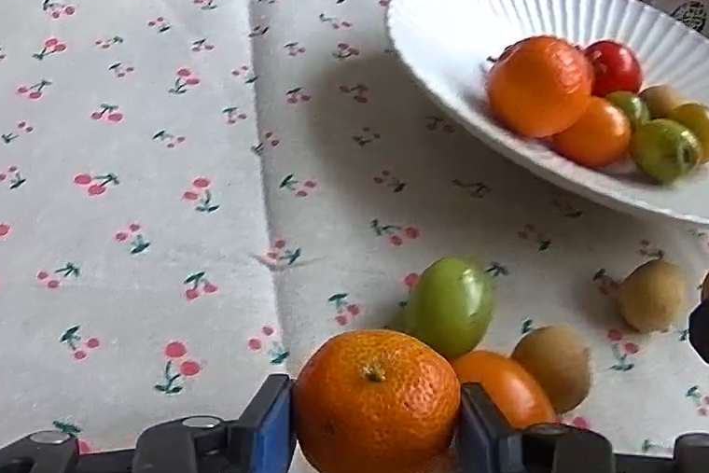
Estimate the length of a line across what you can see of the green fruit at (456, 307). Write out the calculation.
True size ≈ 2.7 cm
Endpoints: (417, 282), (488, 328)
Apparent size = √((488 − 417)² + (328 − 282)²) = 85 px
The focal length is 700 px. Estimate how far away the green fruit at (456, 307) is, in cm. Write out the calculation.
Depth = focal length × true size ÷ apparent size = 700 × 2.7 ÷ 85 = 22.2 cm
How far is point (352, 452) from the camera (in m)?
0.133
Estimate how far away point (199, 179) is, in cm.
26.1
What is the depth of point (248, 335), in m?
0.213
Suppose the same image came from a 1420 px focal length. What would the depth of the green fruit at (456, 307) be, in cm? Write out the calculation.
Depth = focal length × true size ÷ apparent size = 1420 × 2.7 ÷ 85 = 45.1 cm
